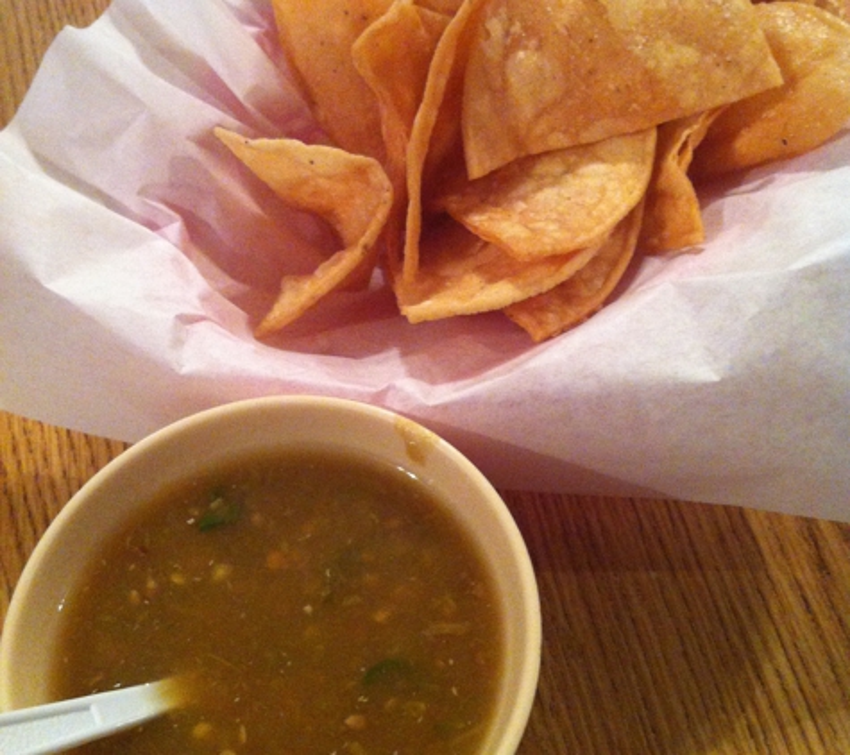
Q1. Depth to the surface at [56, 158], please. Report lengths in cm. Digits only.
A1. 34.2

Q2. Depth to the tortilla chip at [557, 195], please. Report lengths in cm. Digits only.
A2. 33.5

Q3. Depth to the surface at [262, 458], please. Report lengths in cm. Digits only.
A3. 31.2

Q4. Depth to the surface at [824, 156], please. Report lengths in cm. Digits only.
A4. 34.1

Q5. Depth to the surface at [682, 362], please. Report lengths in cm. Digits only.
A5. 30.3

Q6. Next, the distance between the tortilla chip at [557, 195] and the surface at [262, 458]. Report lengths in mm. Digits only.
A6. 104

